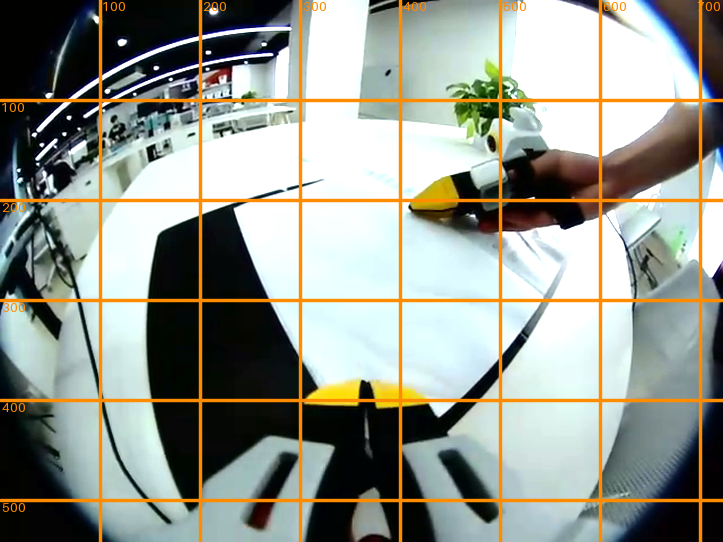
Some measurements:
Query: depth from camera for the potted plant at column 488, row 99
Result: 588 mm
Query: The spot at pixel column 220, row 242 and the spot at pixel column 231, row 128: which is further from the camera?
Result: The spot at pixel column 231, row 128
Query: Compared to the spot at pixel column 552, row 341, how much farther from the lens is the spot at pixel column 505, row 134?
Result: 42 mm
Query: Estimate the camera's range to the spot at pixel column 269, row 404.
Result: 107 mm
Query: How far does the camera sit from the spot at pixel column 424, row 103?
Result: 2319 mm
